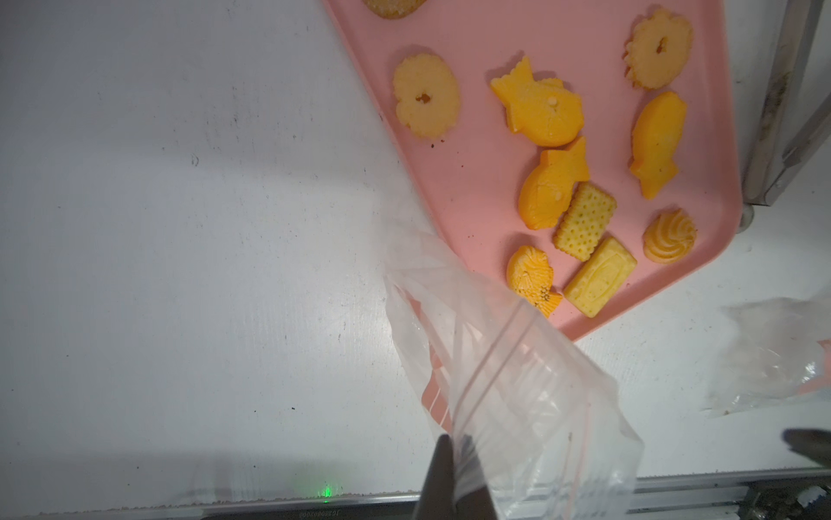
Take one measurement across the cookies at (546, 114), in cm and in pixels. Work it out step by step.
Physical size ≈ 6.2 cm
Endpoints: (501, 76), (574, 138)
Size in pixels = √((574 − 501)² + (138 − 76)²) = 96 px
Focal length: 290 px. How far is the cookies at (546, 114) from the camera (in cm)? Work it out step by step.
Distance from the camera = focal length × physical size / size in pixels = 290 × 6.2 / 96 = 18.7 cm
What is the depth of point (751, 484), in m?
0.36
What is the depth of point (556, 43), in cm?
18.8
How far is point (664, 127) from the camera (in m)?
0.20
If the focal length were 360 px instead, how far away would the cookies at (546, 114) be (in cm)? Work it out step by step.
Distance from the camera = focal length × physical size / size in pixels = 360 × 6.2 / 96 = 23.2 cm
